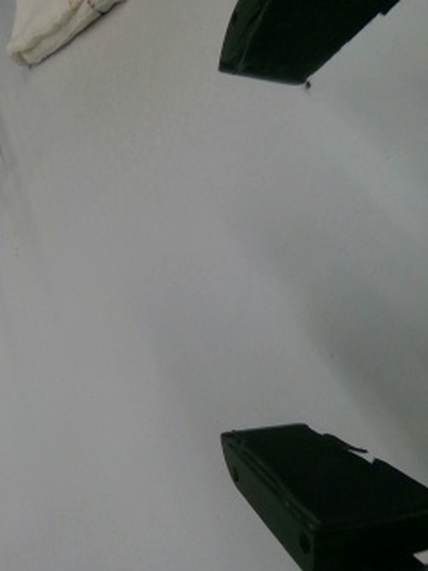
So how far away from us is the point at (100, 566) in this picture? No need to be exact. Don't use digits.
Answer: one hundred ninety-seven millimetres
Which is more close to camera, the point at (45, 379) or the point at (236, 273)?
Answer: the point at (236, 273)
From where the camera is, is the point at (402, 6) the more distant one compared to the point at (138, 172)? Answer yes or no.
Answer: no
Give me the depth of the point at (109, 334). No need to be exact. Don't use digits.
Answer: two hundred eighteen millimetres
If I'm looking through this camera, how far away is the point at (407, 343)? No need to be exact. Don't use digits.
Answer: one hundred twenty-four millimetres
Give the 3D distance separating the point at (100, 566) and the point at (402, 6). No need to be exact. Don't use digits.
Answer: two hundred eighty-four millimetres
